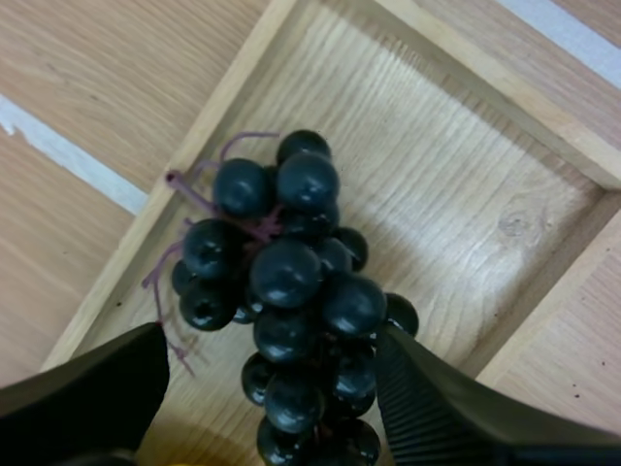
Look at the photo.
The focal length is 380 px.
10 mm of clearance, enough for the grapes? No.
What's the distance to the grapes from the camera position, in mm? 111
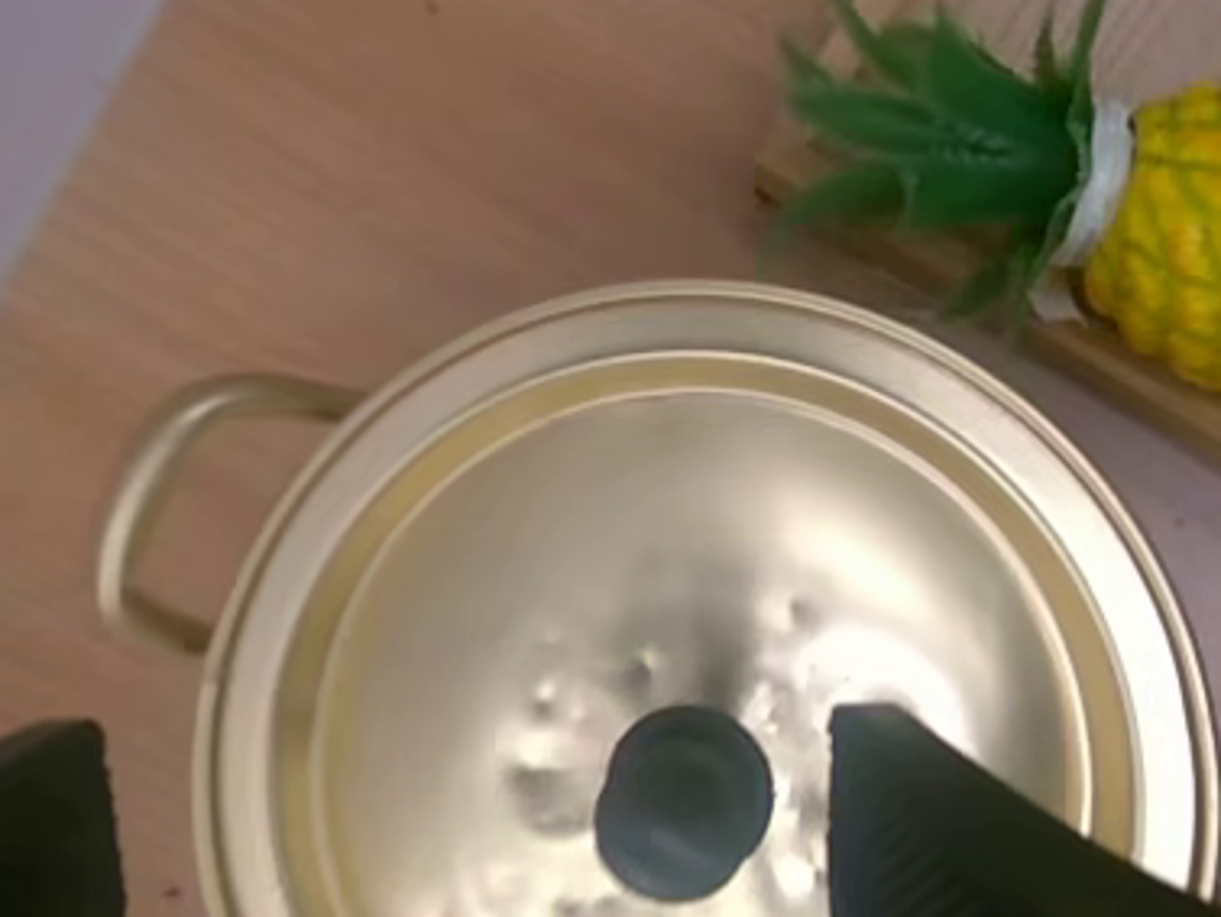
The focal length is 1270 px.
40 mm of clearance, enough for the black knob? Yes.
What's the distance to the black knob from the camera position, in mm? 183
